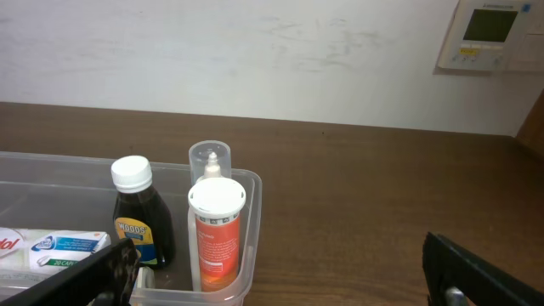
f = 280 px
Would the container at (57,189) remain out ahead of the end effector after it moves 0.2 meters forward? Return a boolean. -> False
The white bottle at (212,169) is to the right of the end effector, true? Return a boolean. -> False
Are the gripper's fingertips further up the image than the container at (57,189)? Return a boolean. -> False.
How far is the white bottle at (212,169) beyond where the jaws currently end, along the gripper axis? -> Approx. 0.095 meters.
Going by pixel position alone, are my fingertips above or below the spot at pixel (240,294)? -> Above.
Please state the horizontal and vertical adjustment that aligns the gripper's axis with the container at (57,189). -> 0.210 meters to the left and 0.075 meters down.
